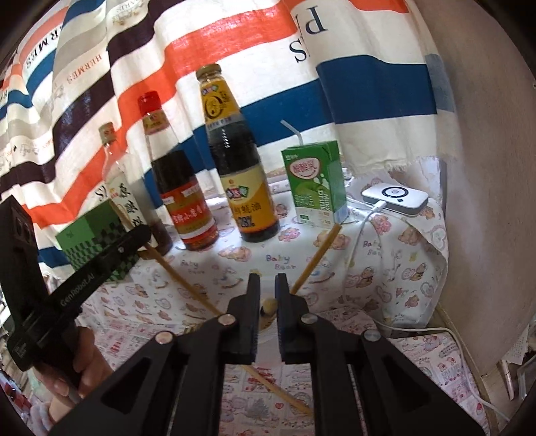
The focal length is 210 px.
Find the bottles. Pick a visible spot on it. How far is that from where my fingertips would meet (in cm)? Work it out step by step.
Where the fingertips would meet: at (268, 283), depth ≈ 12.9 cm
Bottles: at (241, 174), depth ≈ 23.7 cm
Ahead = object depth - fingertip depth = 23.7 - 12.9 = 10.8 cm
Right of the fingertips ≈ -3.1 cm
Down from the fingertips ≈ -9.8 cm
Total distance = √(ahead² + right² + down²) = √(10.8² + (-3.1)² + (-9.8)²) = 14.9 cm
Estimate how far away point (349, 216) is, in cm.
26.1
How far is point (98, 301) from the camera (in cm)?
36.2
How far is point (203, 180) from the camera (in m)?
0.302
